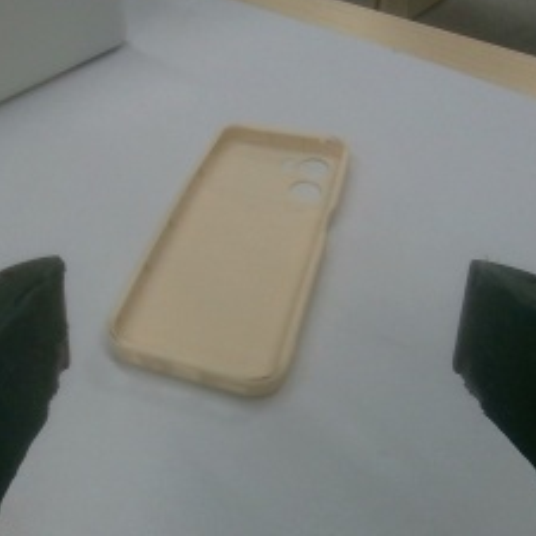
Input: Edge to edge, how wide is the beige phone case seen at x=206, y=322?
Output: My estimate is 8.4cm.
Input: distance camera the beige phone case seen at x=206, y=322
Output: I'd estimate 23.6cm.
